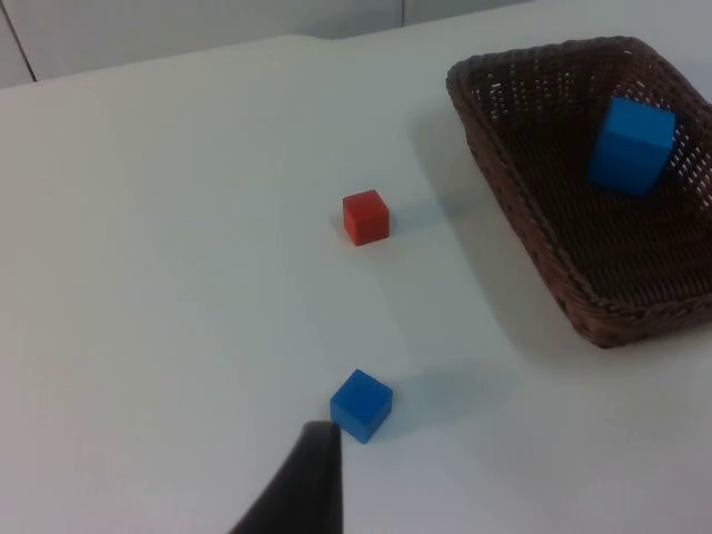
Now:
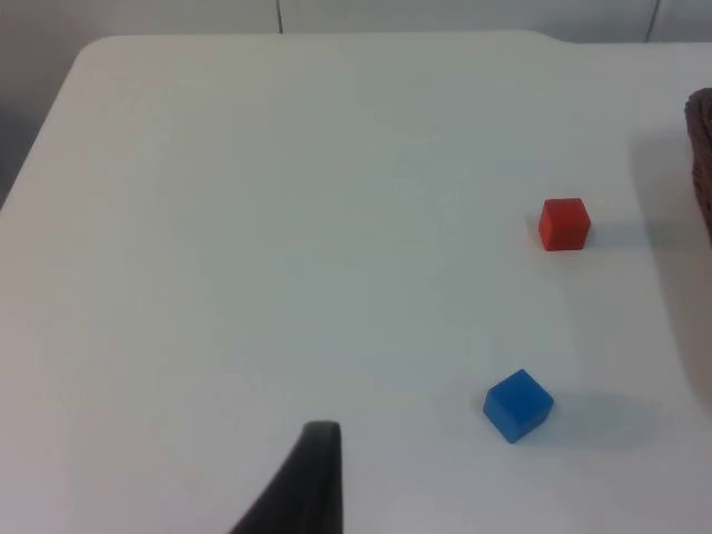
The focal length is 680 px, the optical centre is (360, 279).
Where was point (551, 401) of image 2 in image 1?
[390, 392]
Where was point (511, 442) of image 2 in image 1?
[364, 442]
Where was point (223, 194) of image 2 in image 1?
[2, 266]
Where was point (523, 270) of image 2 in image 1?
[338, 271]
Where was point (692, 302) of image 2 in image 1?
[494, 262]
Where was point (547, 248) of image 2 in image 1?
[356, 243]
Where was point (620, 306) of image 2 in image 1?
[433, 282]
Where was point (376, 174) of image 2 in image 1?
[170, 207]
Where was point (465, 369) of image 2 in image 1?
[305, 384]
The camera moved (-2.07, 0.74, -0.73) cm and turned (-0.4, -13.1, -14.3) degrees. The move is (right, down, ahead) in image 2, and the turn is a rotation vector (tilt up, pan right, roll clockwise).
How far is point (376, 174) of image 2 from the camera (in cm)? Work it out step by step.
Match in image 1: (170, 207)
Lens distortion: small
Corrected for the turn = (170, 207) rotated by (0.4, 13.1, 14.3) degrees = (352, 180)
Disparity in x = 352 - 376 = -24 px
Pixels from centre = 352 - 360 = -8 px
Depth = (focal length * move right - pixels from centre * move ahead) / disparity = (680 * (-2.07) - (-8) * (-0.73)) / (-24) = (-1407.6 - 5.84) / (-24) = -1413.44 / (-24) = 58.9 cm
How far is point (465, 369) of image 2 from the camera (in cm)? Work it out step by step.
Match in image 1: (305, 384)
Lens distortion: small
Corrected for the turn = (305, 384) rotated by (0.4, 13.1, 14.3) degrees = (436, 382)
Disparity in x = 436 - 465 = -29 px
Pixels from centre = 436 - 360 = 76 px
Depth = (focal length * move right - pixels from centre * move ahead) / disparity = (680 * (-2.07) - 76 * (-0.73)) / (-29) = (-1407.6 - (-55.48)) / (-29) = -1352.12 / (-29) = 46.6 cm
